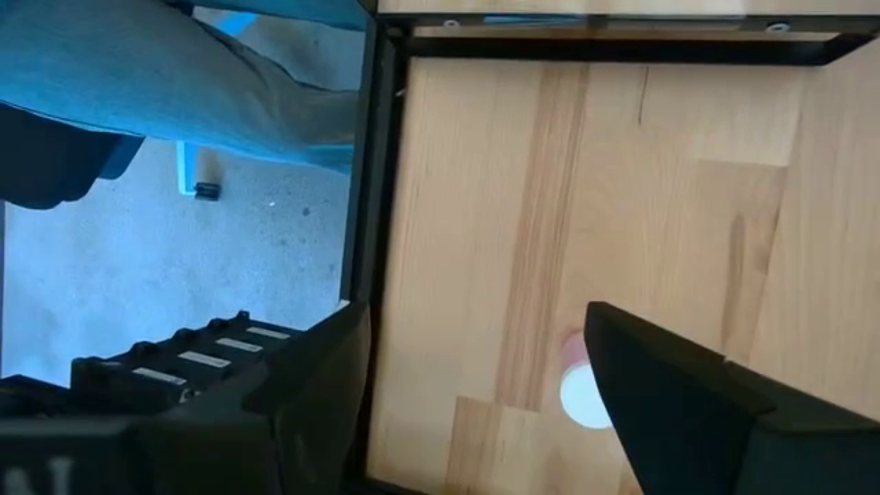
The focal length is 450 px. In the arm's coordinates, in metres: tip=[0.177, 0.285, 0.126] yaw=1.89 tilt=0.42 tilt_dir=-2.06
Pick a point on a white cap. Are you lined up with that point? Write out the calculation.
White cap: at (579, 391)
Going straight down, the gripper lands at: (537, 265)
Gap right in the image ≈ 0.023 m
Gap up in the image ≈ -0.045 m
Image right, in the arm's axes = (cos(yaw), sin(yaw)) = (cos(1.89), sin(1.89)) = (-0.314, 0.949)
Image up, in the arm's axes = (-sin(yaw), cos(yaw)) = (-0.949, -0.314)
Move = gap right × image right + gap up × image up = 0.023 × (-0.314, 0.949) + (-0.045) × (-0.949, -0.314) = (0.035, 0.036) m
New position = tip + move = (0.177, 0.285) + (0.035, 0.036) = (0.212, 0.321) m
Distance to move = √(0.035² + 0.036²) = 0.050 m
Lined up (within 0.02 m)? 0.050 ≥ 0.02, so no
